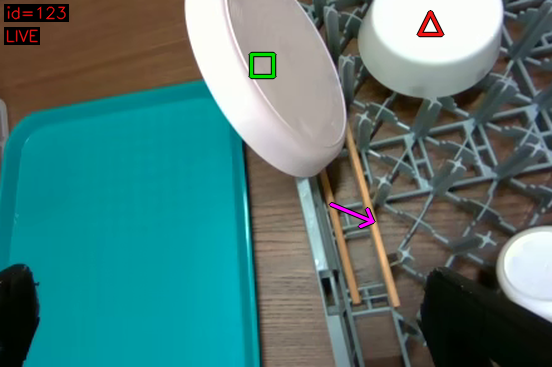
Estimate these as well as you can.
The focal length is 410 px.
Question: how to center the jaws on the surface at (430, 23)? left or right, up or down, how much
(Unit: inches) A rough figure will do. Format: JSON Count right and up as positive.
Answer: {"right_in": 6, "up_in": 1}

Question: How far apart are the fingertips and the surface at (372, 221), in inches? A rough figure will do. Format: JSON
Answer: {"value_in": 11}

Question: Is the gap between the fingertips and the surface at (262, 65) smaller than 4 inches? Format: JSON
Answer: {"value": false}

